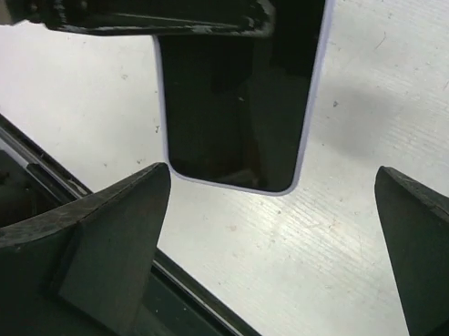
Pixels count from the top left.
Query: What's the straight-line gap from fingertip to the phone at 238,96 in millimetres?
Result: 41
